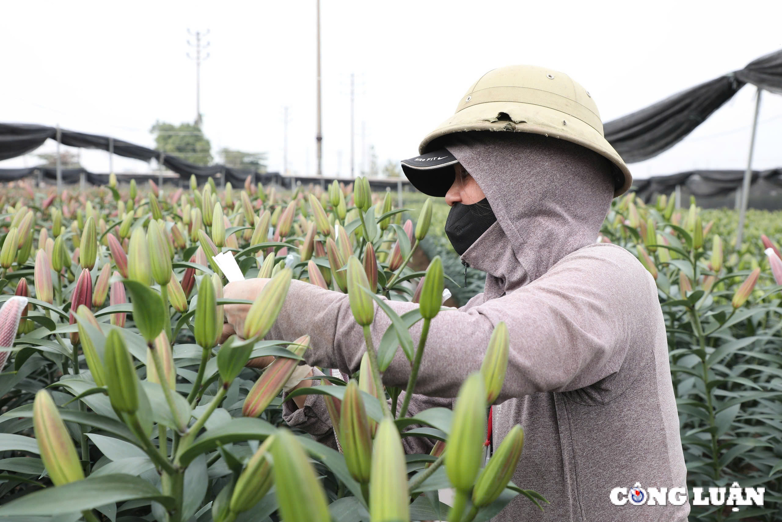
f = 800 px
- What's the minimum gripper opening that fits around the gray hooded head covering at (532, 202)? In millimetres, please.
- Around 229 millimetres, I'd say.
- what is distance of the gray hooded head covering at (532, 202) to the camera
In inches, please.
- I'd estimate 41.1 inches.
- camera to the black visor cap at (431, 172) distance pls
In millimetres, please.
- Depth: 1205 millimetres.
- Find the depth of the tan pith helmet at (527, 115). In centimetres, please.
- Close to 102.4 centimetres.
